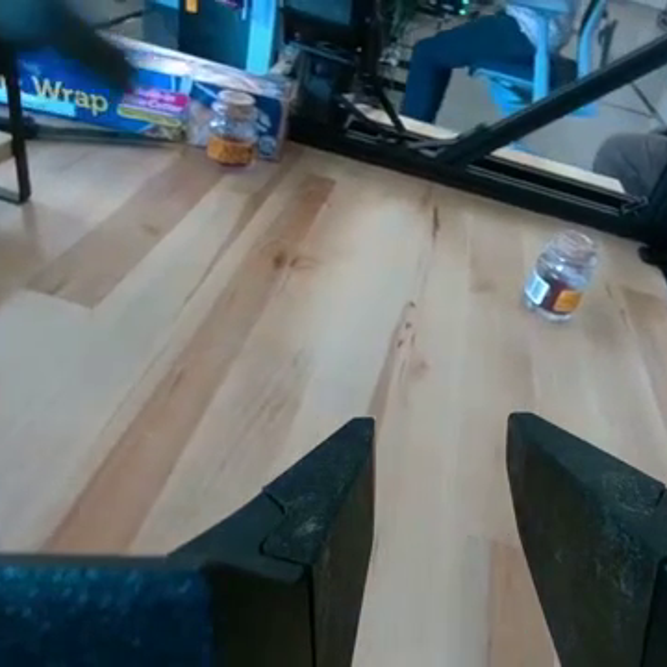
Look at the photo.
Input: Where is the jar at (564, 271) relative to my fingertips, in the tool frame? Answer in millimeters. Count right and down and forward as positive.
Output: 121, 47, 327
